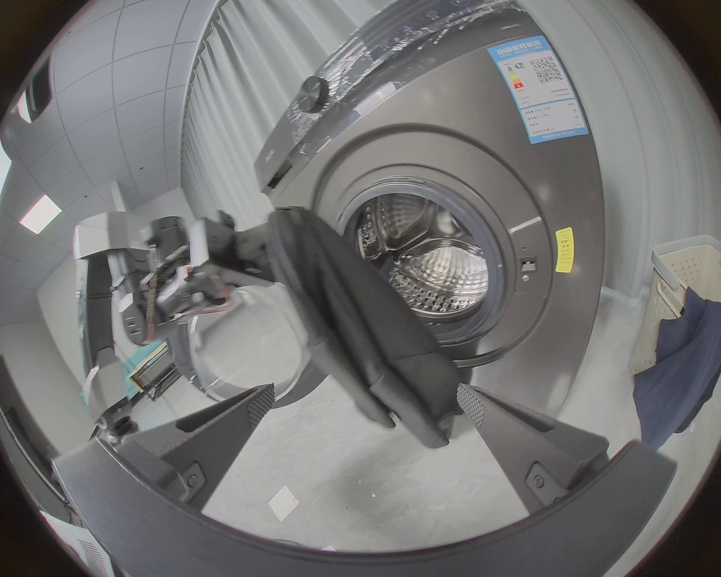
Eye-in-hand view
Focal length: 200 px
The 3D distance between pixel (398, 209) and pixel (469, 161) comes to 0.422 m.
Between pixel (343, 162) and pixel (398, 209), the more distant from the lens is pixel (398, 209).
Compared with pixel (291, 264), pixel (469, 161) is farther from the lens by 0.025 m.
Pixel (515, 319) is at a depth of 0.249 m.
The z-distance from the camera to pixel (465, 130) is 0.161 m.
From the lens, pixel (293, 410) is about 0.765 m away.
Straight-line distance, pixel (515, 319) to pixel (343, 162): 0.367 m.
